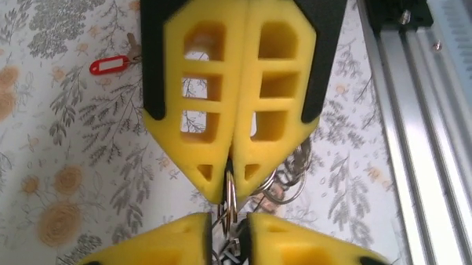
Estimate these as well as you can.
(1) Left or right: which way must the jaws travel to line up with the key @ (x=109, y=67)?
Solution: left
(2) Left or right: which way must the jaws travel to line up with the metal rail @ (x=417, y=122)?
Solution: right
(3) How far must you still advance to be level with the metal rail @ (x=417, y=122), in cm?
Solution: around 20.7 centimetres
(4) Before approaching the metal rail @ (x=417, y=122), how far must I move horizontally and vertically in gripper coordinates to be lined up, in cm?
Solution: right by 19.6 centimetres; down by 7.1 centimetres
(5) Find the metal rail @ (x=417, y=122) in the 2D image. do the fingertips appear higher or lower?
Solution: lower
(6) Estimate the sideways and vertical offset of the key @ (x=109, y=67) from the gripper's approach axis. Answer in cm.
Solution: left by 14.2 centimetres; down by 3.7 centimetres
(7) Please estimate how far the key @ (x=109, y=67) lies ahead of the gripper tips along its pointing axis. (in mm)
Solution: around 288 millimetres
